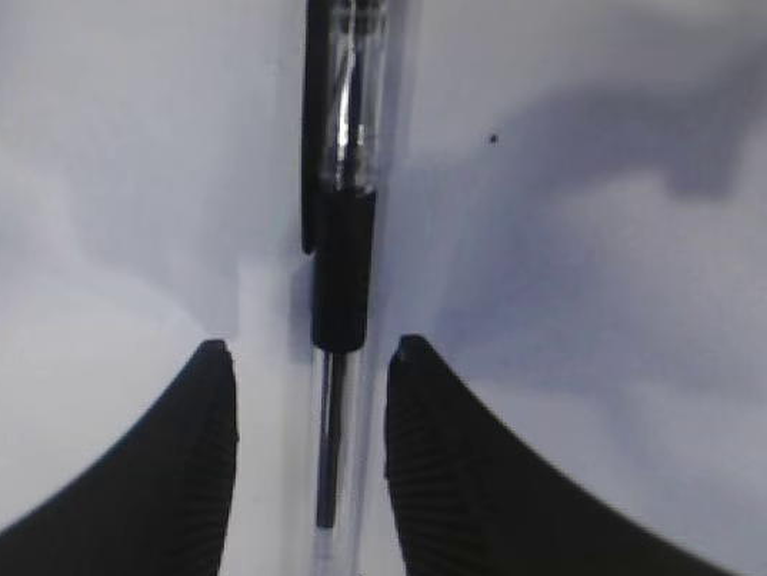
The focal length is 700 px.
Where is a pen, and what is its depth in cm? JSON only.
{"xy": [346, 2], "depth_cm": 10.6}
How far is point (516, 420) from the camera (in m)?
0.137
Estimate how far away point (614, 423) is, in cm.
13.5
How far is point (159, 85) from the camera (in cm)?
12.1
